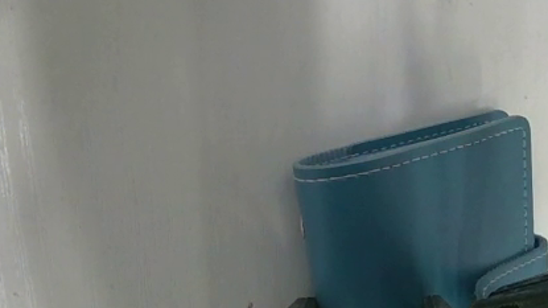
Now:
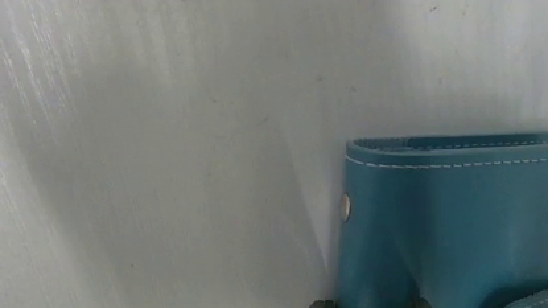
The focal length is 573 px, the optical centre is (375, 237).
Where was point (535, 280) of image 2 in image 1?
moved
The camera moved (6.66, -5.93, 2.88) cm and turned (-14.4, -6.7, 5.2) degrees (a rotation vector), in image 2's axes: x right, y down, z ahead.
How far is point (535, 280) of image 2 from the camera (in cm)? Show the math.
Same point in image 1: it moved, so can't triangulate
Depth by eye: about 16.2 cm
